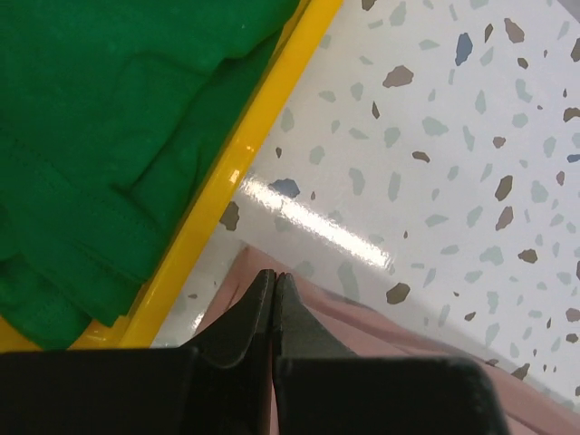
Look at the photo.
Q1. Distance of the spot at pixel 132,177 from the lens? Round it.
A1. Roughly 6 inches.

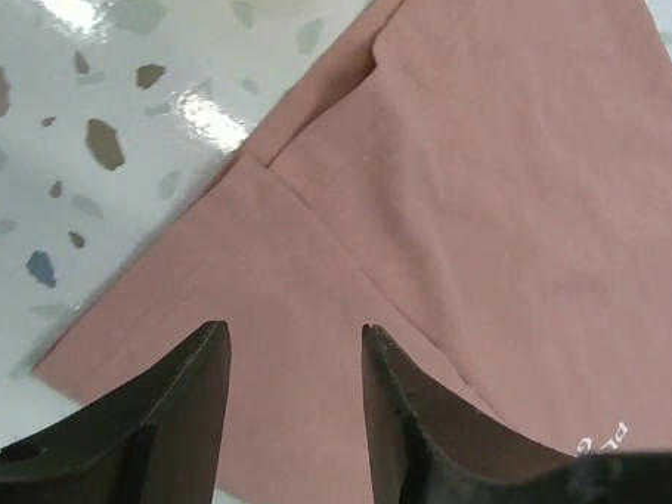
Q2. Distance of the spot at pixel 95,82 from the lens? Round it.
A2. Roughly 9 inches.

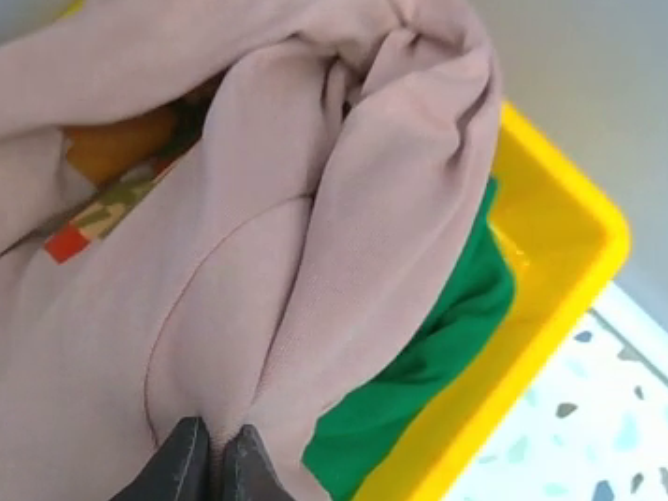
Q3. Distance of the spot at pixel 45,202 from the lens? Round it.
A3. Roughly 11 inches.

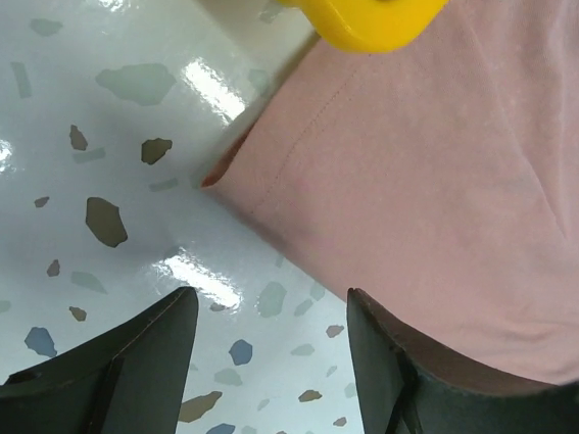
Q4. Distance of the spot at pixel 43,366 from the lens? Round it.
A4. Roughly 3 inches.

